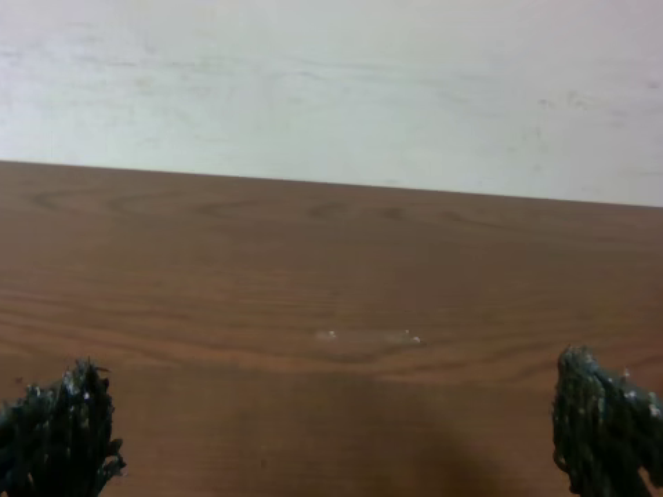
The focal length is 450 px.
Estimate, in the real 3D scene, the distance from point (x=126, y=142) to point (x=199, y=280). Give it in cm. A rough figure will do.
around 29 cm
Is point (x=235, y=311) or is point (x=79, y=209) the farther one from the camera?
point (x=79, y=209)
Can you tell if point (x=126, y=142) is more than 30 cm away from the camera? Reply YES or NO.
YES
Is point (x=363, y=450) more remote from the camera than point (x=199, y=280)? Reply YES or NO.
NO
